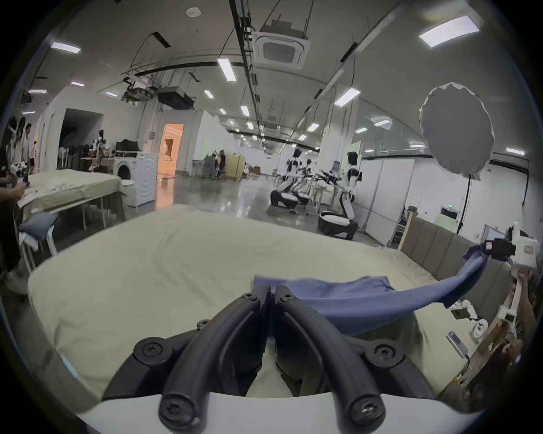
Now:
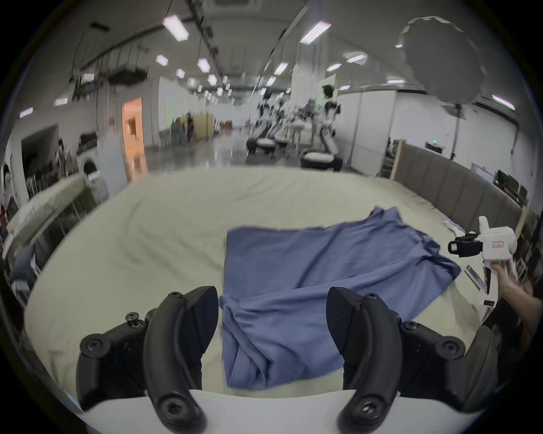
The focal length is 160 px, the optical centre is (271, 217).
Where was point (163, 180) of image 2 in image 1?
[197, 216]
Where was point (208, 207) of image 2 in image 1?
[236, 254]
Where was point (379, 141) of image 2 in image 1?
[394, 211]
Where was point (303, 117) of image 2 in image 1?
[327, 180]
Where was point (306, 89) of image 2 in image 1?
[334, 150]
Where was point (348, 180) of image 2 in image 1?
[357, 249]
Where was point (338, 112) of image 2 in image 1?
[359, 179]
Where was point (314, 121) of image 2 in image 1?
[336, 185]
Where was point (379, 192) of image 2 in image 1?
[383, 262]
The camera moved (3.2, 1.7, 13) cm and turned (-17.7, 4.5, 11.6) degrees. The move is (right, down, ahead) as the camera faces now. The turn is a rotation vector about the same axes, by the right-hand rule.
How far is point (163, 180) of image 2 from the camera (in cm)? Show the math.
Match in image 1: (197, 216)
Lens distortion: too large to triangulate
Estimated depth ~ 70.2 cm
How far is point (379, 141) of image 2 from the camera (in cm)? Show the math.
Match in image 1: (394, 211)
Lens distortion: too large to triangulate
Estimated depth ~ 224.5 cm
